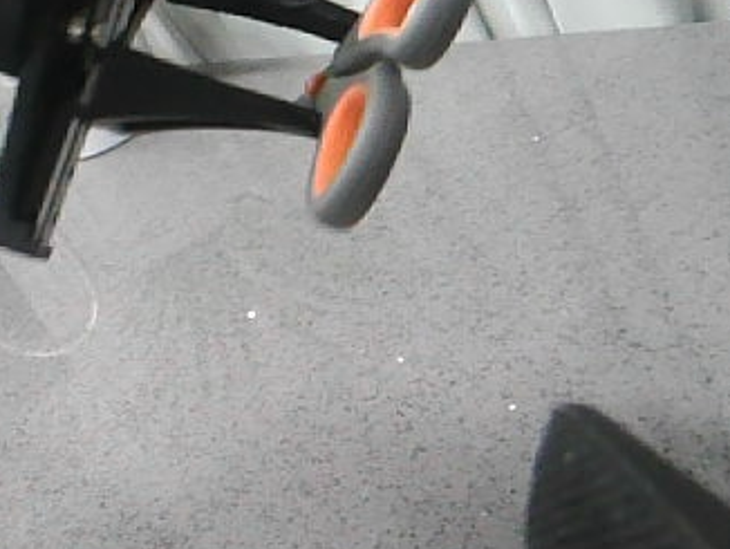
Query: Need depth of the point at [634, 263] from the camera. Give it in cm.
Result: 59.1 cm.
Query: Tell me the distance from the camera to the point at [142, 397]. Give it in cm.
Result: 69.8 cm.
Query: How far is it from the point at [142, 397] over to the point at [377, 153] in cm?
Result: 47.1 cm.
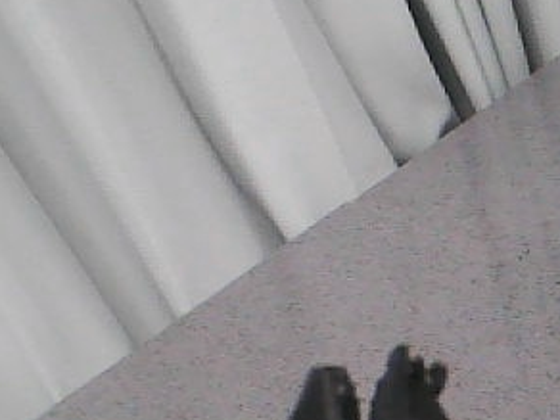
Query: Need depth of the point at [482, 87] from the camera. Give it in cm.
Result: 91.8 cm.
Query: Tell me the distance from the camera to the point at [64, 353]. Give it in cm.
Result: 72.5 cm.
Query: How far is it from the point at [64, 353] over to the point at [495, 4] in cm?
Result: 51.7 cm.
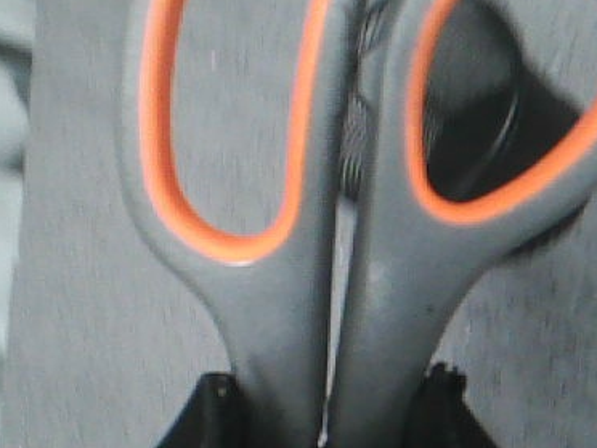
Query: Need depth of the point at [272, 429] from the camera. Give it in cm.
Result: 11.1 cm.
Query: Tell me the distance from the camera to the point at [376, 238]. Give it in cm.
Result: 10.6 cm.
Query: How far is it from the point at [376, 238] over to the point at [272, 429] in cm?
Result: 3.0 cm.
